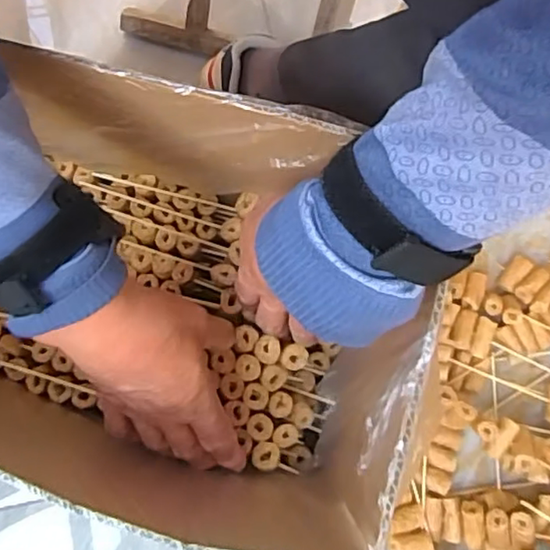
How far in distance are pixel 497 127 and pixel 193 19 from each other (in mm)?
526

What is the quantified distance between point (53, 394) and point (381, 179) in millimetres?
336

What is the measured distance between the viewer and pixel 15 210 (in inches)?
10.97

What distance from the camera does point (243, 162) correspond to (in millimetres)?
369

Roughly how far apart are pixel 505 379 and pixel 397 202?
45.4cm

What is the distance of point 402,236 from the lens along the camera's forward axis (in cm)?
24.4

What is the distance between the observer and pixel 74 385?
1.529ft

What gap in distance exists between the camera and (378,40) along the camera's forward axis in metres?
0.396

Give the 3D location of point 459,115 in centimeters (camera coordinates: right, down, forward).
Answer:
(6.4, -5.8, 21.2)

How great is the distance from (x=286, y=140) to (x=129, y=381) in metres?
0.166

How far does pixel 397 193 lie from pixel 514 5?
81mm

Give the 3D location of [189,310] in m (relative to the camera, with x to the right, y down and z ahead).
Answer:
(-0.054, 0.018, 0.370)

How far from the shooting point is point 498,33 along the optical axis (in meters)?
0.195

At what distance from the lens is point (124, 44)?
26.93 inches

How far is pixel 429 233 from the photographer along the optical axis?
24.8 centimetres

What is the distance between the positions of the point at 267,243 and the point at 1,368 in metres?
0.303

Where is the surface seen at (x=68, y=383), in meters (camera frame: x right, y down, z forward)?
(-0.162, 0.079, 0.466)

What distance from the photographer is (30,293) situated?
0.942ft
